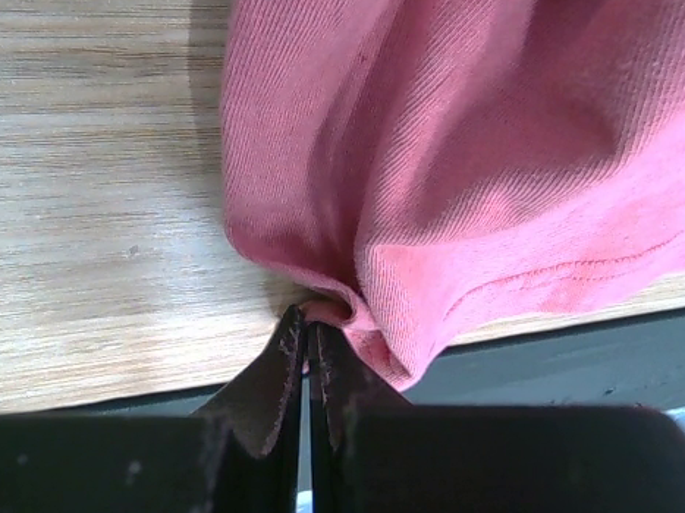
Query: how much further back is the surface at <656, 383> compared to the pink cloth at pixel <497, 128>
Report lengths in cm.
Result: Roughly 19.4 centimeters.
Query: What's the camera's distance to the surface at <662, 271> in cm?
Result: 17.7 centimeters.
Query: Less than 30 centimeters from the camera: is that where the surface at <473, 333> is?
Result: yes
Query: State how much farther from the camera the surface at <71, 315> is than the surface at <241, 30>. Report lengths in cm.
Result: It's 5.0 centimeters farther away.
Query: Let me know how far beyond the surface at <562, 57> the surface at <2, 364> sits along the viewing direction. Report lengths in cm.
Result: The surface at <2, 364> is 5.3 centimeters farther back.
